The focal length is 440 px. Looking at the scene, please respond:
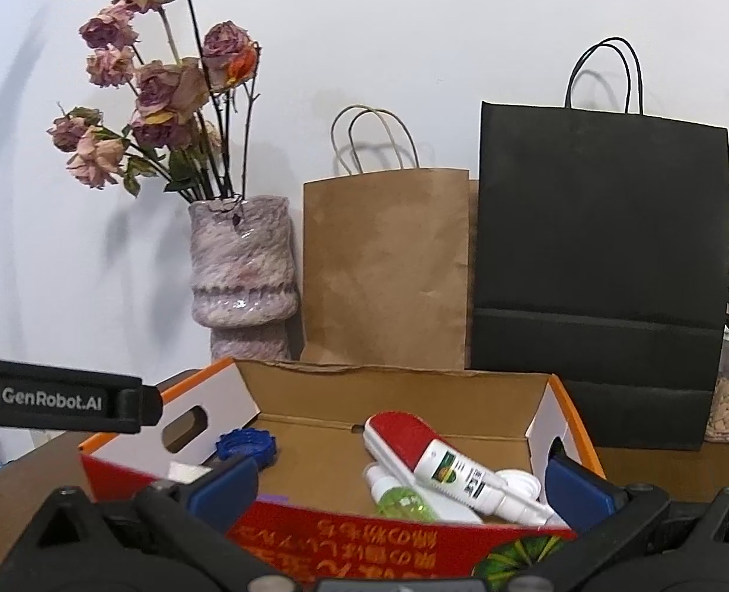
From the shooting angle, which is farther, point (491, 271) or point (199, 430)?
point (491, 271)

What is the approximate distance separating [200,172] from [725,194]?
556 millimetres

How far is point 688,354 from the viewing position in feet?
1.08

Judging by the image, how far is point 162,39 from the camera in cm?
61.5

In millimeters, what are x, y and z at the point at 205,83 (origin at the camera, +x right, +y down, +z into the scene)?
(-168, -225, 402)

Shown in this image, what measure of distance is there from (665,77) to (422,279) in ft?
1.29

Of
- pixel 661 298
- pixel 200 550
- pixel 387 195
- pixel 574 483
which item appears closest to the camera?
pixel 200 550

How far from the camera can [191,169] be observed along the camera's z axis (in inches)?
19.20

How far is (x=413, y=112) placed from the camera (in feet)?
1.65

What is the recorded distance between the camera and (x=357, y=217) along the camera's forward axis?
489mm

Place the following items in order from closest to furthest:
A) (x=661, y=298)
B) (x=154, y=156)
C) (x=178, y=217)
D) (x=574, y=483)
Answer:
1. (x=574, y=483)
2. (x=661, y=298)
3. (x=154, y=156)
4. (x=178, y=217)

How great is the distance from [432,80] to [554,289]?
29.5 centimetres

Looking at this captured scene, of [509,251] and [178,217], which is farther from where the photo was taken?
[178,217]

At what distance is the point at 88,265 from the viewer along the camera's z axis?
0.75m

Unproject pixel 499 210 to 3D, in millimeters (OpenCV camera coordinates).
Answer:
(121, -80, 386)

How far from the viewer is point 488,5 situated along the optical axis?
1.467 feet

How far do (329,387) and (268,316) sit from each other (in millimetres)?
119

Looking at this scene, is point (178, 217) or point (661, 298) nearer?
point (661, 298)

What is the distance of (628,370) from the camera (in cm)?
35.3

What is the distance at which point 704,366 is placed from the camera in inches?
12.67

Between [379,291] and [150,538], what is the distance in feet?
1.33

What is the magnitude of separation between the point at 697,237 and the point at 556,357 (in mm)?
181

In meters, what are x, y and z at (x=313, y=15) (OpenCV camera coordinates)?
(-0.079, -0.395, 0.524)
